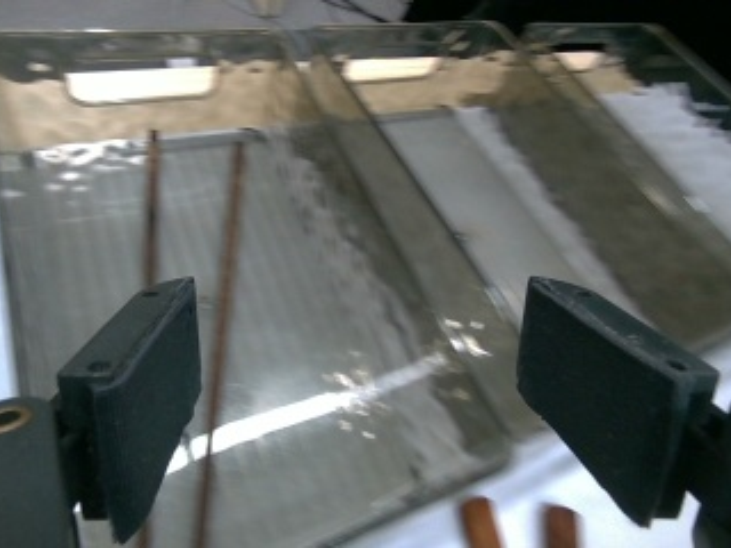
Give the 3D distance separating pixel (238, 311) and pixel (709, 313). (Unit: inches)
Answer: around 10 in
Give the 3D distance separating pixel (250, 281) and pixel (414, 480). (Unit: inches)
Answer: around 5 in
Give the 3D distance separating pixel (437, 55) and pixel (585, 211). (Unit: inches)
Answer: around 6 in
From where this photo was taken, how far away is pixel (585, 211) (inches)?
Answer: around 14 in
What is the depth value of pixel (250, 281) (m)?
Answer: around 0.27 m
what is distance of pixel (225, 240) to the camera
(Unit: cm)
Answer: around 28 cm
